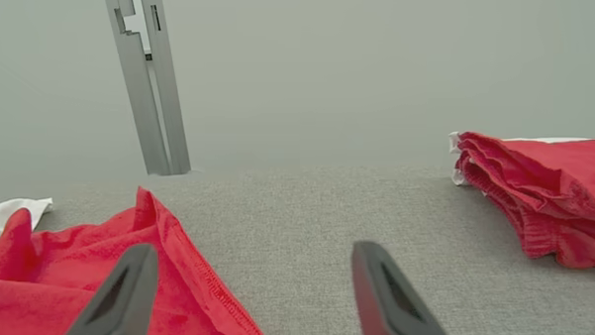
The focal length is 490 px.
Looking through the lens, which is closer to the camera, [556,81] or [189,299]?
[189,299]

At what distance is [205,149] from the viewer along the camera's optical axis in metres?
0.805

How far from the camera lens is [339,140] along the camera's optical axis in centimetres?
80.7

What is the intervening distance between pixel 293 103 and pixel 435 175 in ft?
1.177

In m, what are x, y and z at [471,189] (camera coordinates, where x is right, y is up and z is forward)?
(0.143, -0.020, 0.425)

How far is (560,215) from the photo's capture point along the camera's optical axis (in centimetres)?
29.9

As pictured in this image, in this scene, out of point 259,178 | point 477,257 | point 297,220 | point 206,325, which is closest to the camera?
point 206,325

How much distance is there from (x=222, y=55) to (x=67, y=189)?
35.7cm

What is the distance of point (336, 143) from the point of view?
2.656 feet

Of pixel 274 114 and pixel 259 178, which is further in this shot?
pixel 274 114

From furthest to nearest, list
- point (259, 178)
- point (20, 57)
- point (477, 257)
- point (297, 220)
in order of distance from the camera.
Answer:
point (20, 57) > point (259, 178) > point (297, 220) > point (477, 257)

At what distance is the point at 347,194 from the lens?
1.391 feet

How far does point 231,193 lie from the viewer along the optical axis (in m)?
0.441

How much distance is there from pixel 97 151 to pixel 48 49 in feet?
0.575

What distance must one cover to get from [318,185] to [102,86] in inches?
18.36

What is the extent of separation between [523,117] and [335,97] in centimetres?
29.2

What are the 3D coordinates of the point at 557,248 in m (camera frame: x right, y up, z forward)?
(0.156, -0.049, 0.310)

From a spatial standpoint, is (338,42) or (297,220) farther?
(338,42)

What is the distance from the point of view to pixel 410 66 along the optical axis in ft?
2.518

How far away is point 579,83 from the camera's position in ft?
2.604

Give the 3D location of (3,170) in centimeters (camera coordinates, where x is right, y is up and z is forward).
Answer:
(-51.3, -0.3, 79.9)

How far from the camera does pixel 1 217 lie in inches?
13.86

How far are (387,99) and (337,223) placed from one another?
0.445 metres
